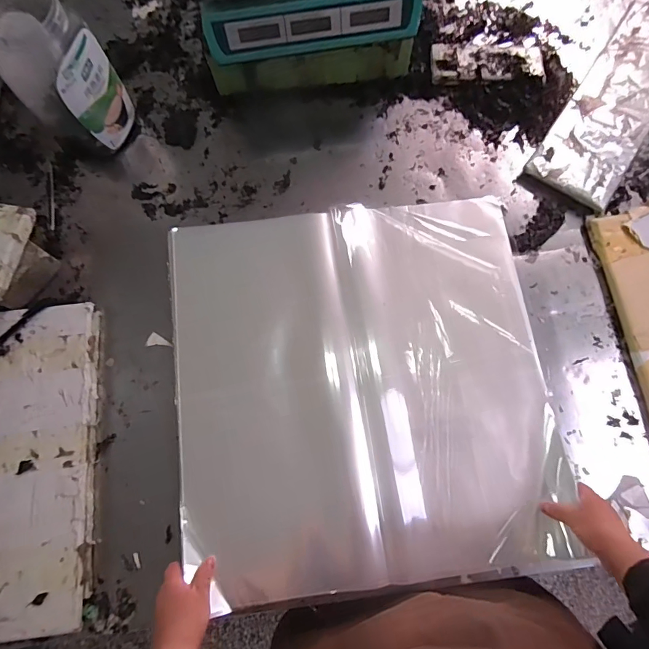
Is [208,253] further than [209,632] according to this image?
No

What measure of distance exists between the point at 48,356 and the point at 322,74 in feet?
2.151

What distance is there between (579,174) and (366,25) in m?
0.428

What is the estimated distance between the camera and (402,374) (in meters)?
0.599

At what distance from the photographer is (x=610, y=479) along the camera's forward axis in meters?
0.565

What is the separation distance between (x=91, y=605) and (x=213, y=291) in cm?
46.3

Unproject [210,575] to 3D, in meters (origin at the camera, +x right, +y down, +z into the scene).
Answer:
(-0.147, 0.327, 0.517)

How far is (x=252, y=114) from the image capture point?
0.748m

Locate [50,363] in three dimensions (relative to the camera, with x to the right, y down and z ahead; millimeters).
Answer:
(-406, 60, 614)

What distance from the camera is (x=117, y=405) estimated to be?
0.616 m

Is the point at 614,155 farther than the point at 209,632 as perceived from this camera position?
No

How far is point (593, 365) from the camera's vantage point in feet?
2.014

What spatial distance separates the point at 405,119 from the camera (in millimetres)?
749

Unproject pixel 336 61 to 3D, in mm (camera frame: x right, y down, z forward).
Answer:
(24, -465, 730)

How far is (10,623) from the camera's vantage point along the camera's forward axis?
1.715 feet

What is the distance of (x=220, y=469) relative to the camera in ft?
1.903

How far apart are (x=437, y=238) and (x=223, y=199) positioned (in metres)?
0.370

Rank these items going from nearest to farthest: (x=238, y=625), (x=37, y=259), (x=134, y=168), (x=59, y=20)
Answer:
(x=59, y=20) < (x=37, y=259) < (x=134, y=168) < (x=238, y=625)

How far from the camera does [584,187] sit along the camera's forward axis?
67.4 centimetres

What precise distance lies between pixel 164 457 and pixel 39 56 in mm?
594

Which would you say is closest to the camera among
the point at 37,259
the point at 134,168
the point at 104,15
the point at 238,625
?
the point at 37,259

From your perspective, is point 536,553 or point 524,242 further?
point 524,242

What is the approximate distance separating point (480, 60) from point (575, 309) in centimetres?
48.8
